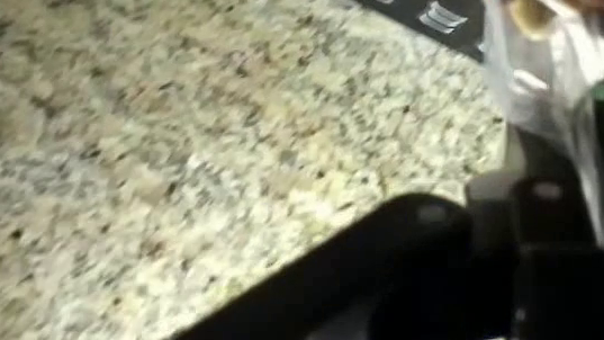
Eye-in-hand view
Between pixel 323,140 and pixel 388,1, the one more in the foreground is pixel 388,1.
Pixel 402,140 has a depth from the camera of 57.9 centimetres.
A string stretched from pixel 433,234 to pixel 451,225 would measure 0.5 centimetres.
